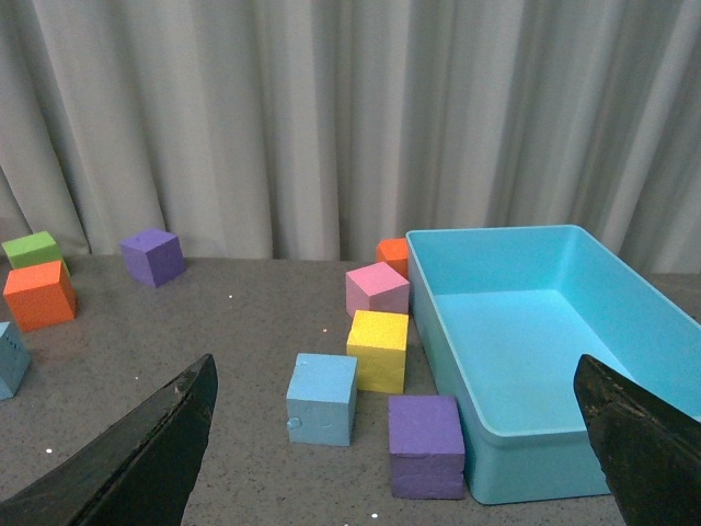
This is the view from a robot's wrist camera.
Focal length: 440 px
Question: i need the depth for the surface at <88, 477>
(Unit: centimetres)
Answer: around 6.3 cm

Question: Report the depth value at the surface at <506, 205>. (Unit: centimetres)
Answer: around 70.7 cm

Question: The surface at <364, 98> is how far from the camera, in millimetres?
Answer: around 626 mm

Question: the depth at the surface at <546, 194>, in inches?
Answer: around 26.3 in

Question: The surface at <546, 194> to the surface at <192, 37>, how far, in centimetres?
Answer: around 54.3 cm

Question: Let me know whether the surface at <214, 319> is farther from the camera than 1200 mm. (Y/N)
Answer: N

